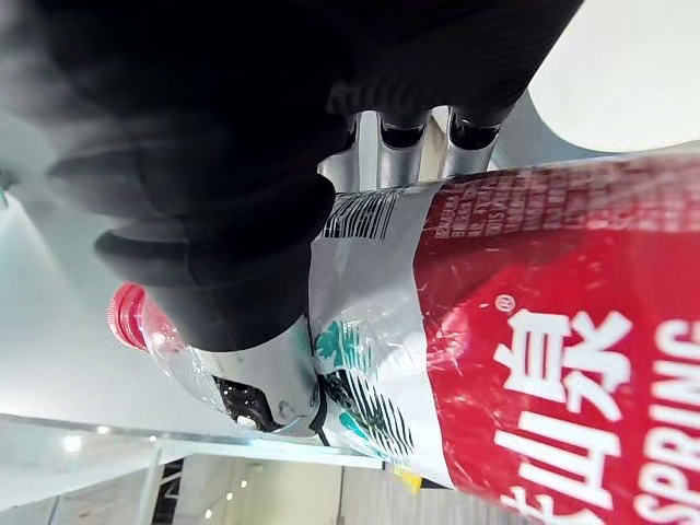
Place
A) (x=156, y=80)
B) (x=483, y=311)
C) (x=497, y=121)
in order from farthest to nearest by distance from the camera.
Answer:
(x=497, y=121)
(x=483, y=311)
(x=156, y=80)

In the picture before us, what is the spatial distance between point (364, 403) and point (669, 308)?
59 mm

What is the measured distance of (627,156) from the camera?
0.208 feet

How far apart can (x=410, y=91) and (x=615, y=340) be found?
0.055 m

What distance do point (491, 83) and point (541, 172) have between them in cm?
2.1

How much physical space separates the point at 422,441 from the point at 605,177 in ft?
0.212

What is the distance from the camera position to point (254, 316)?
0.064m

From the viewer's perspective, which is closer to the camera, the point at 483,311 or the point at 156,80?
the point at 156,80

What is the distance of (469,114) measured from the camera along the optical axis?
0.309 ft

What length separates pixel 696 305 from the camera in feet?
0.152

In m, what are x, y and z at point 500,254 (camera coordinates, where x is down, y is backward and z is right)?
(-0.004, -0.063, 0.030)

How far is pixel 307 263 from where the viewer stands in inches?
2.72

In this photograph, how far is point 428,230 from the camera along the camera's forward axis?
0.243 ft

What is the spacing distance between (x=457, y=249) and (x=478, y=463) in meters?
0.043

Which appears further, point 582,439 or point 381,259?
point 381,259

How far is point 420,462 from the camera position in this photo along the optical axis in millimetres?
78

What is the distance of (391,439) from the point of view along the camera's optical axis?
8.0 centimetres

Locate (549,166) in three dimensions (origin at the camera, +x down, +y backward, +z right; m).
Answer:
(-0.024, -0.072, 0.045)

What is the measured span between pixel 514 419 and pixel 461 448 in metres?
0.014

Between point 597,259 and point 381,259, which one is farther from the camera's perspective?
point 381,259

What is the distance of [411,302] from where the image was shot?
2.79 inches

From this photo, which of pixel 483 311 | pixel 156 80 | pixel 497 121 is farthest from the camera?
pixel 497 121

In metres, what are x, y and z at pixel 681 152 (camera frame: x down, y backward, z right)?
(-0.022, -0.057, 0.061)
